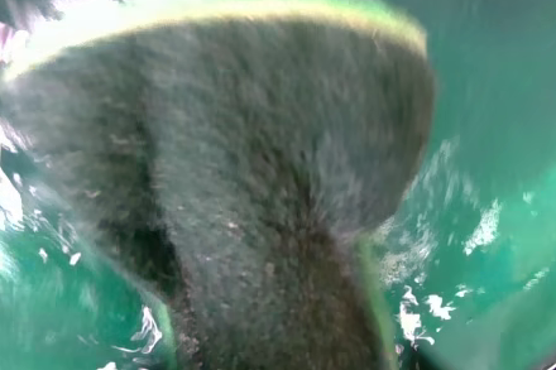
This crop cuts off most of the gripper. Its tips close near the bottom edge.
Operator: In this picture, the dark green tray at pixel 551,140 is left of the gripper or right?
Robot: right
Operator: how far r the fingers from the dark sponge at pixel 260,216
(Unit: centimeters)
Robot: 4.2
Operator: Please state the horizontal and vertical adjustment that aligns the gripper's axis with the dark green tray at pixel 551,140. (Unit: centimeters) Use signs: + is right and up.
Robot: [5.9, 4.7]
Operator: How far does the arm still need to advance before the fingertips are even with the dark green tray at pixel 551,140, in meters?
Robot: 0.020
